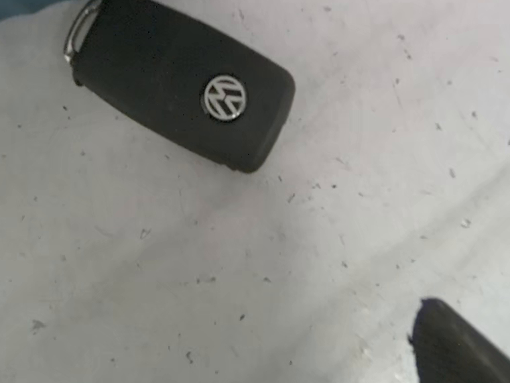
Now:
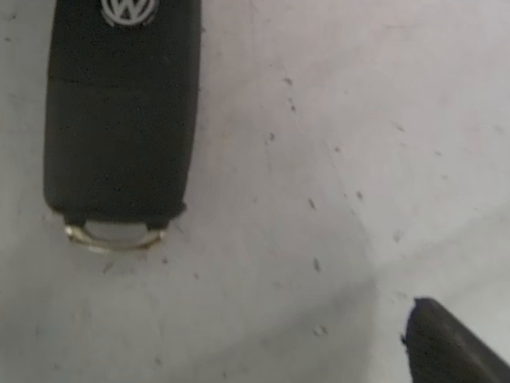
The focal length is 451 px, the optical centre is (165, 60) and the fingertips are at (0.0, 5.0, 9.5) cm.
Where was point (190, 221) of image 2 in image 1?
[345, 152]
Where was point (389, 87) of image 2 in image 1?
[480, 30]
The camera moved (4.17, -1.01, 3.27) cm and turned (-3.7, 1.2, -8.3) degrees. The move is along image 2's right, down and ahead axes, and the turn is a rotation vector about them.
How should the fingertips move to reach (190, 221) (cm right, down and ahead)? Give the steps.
In image 1: (345, 152)
Lens distortion: small
Corrected for the turn = (345, 152) rotated by (3.7, -1.2, 8.3) degrees = (319, 145)
Parallax in x = 319 - 190 = 129 px
Pixels from centre = 319 - 165 = 154 px
Depth = (focal length * move right - pixels from centre * move ahead) / parallax = (451 * 4.17 - 154 * 3.27) / 129 = (1880.67 - 503.58) / 129 = 1377.09 / 129 = 10.7 cm
Right of the camera ~ 0.6 cm
Down from the camera ~ 3.6 cm
Offset = (right, down, depth) - fingertips = (0.6, 3.6, 10.7) - (0.0, 5.0, 9.5) = (0.6, -1.4, 1.2) cm
Between the fingers? no
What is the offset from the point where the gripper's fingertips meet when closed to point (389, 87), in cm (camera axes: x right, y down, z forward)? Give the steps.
In image 1: (480, 30)
Lens distortion: small
Corrected for the turn = (480, 30) rotated by (3.7, -1.2, 8.3) degrees = (470, 46)
Parallax in x = 470 - 389 = 81 px
Pixels from centre = 470 - 165 = 305 px
Depth = (focal length * move right - pixels from centre * move ahead) / parallax = (451 * 4.17 - 305 * 3.27) / 81 = (1880.67 - 997.35) / 81 = 883.32 / 81 = 10.9 cm
Right of the camera = (x - centre x) * depth / focal length = (389 - 165) * 10.9 / 451 = 5.4 cm
Down from the camera = (y - centre y) * depth / focal length = (87 - 60) * 10.9 / 451 = 0.7 cm
Offset = (right, down, depth) - fingertips = (5.4, 0.7, 10.9) - (0.0, 5.0, 9.5) = (5.4, -4.3, 1.4) cm
Between the fingers? no
